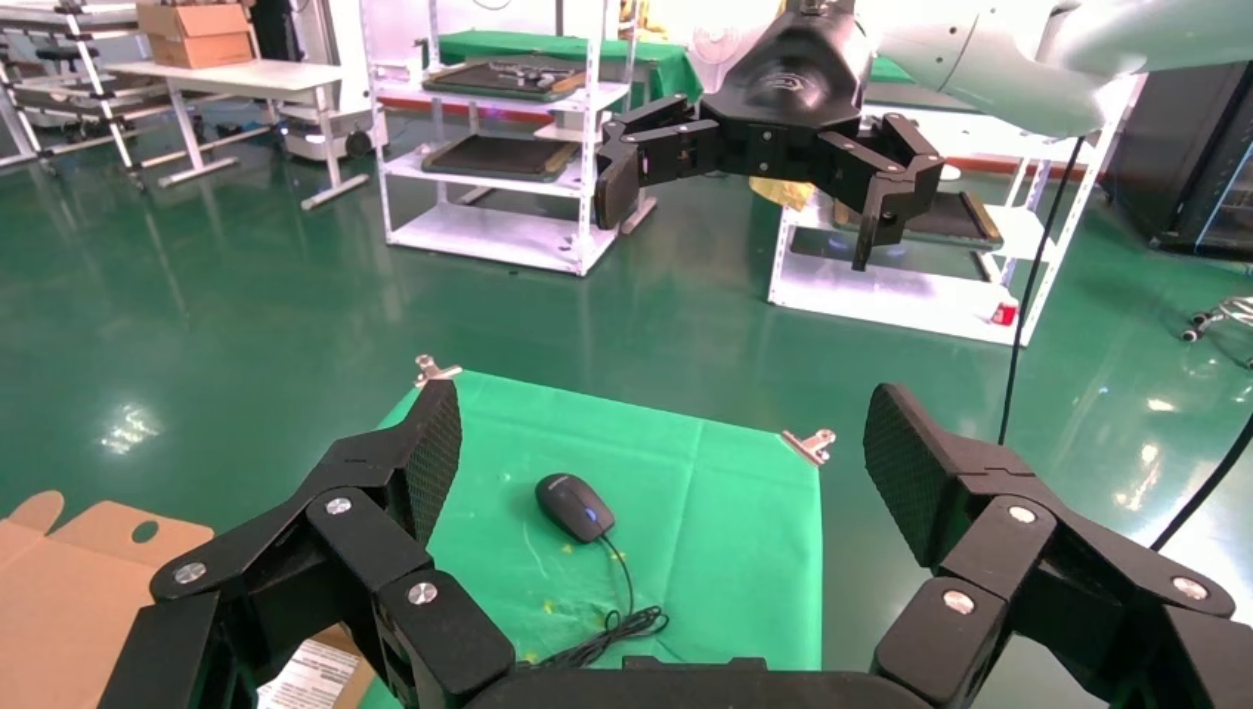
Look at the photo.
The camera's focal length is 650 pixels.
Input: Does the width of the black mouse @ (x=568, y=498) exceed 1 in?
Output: Yes.
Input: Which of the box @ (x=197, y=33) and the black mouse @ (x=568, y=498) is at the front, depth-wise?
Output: black mouse
